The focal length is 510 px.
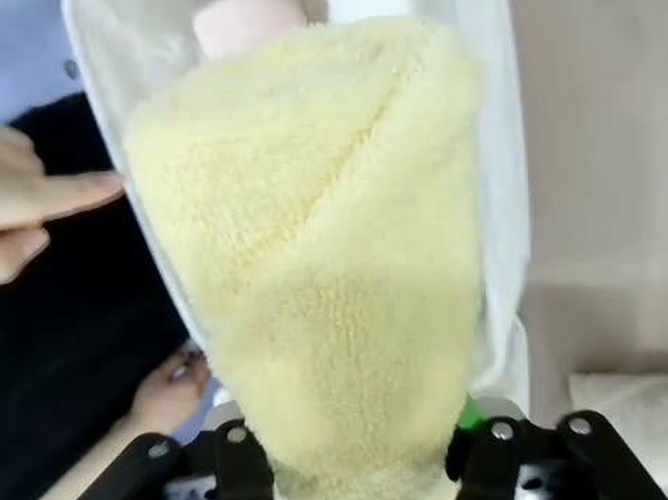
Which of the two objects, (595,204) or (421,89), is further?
(595,204)

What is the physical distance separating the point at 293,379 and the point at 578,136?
0.276 m

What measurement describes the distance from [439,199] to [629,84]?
0.257 metres

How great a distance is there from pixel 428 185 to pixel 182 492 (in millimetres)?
81

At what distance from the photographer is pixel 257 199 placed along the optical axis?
0.278 feet

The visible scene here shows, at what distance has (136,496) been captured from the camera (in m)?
0.090

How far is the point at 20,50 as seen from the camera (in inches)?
57.49

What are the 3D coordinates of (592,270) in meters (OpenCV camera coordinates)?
(0.186, 0.016, 0.338)

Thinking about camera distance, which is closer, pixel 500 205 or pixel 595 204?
pixel 500 205

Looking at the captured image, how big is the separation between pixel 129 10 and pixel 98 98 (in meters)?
0.060

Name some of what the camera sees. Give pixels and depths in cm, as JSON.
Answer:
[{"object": "pale yellow towel", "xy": [318, 277], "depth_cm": 8.9}, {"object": "pink towel", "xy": [250, 20], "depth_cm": 28.3}]

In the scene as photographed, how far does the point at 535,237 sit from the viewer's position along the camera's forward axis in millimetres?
345

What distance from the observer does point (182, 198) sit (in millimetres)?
86

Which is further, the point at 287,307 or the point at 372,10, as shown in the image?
the point at 372,10

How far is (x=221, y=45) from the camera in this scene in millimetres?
294

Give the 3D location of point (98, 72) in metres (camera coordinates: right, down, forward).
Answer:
(-0.145, -0.107, 0.278)

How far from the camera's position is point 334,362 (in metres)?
0.097

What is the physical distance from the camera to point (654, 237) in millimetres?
306
